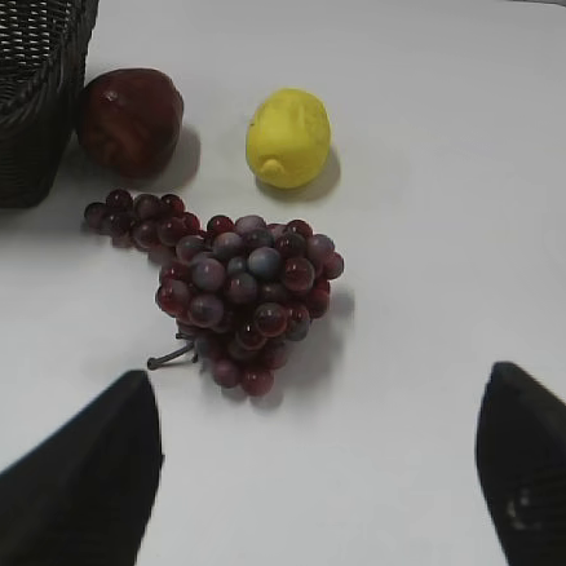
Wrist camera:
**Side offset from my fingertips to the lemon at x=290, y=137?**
Left: 0.017 meters

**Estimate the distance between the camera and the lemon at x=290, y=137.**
0.442 meters

